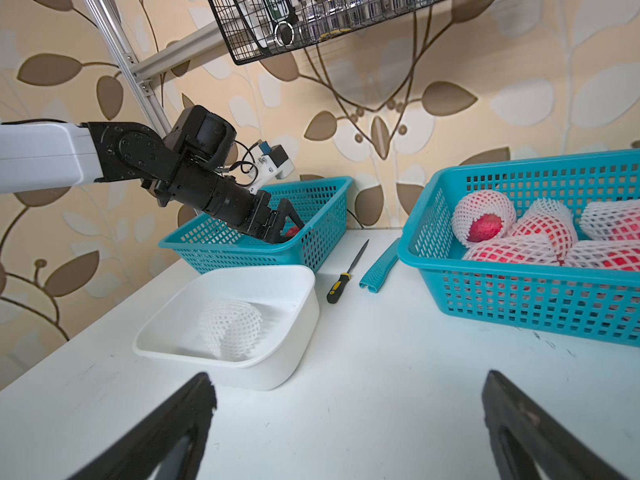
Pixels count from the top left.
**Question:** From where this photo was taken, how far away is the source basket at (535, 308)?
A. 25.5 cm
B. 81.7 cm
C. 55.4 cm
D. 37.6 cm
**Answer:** A. 25.5 cm

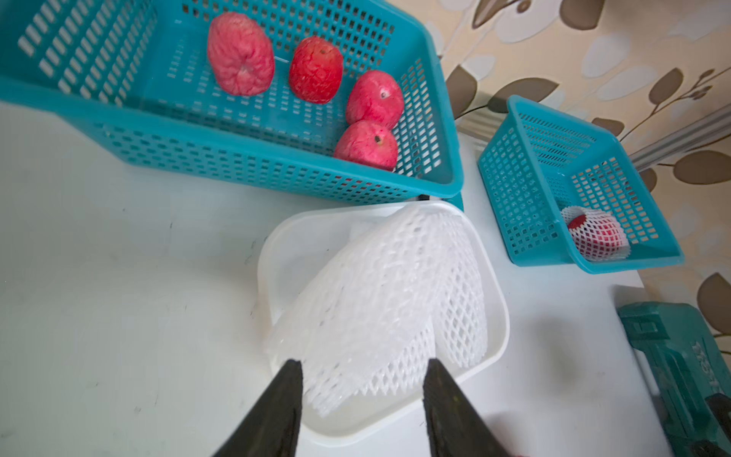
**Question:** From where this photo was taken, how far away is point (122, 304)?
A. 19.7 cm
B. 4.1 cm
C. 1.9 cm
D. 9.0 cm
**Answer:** A. 19.7 cm

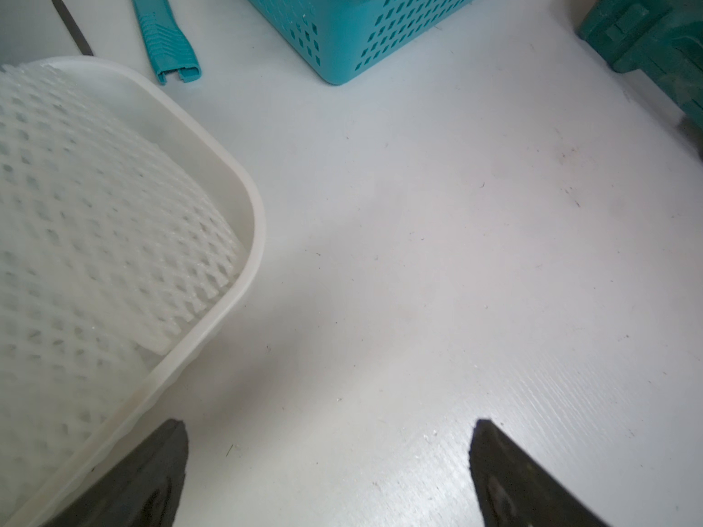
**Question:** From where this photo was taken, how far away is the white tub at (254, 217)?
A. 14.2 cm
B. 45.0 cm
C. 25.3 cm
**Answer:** A. 14.2 cm

